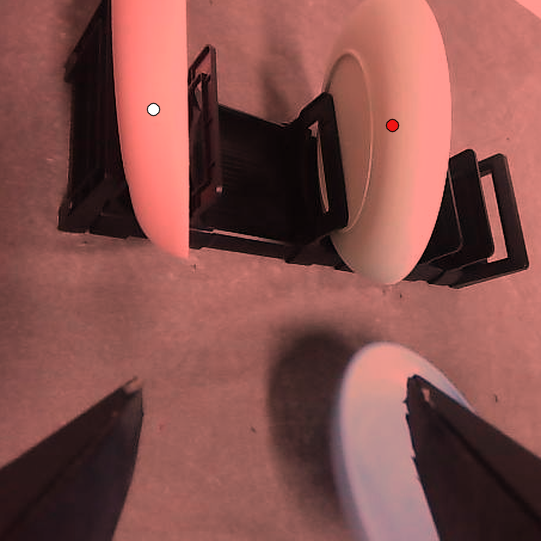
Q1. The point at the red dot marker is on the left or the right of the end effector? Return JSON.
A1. {"answer": "right"}

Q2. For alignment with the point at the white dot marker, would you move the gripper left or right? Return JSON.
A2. {"answer": "left"}

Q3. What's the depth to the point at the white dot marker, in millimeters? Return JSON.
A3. {"answer_mm": 217}

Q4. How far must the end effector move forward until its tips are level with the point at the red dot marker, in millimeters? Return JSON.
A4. {"answer_mm": 207}

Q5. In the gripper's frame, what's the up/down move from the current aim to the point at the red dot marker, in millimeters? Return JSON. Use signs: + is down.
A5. {"down_mm": -37}

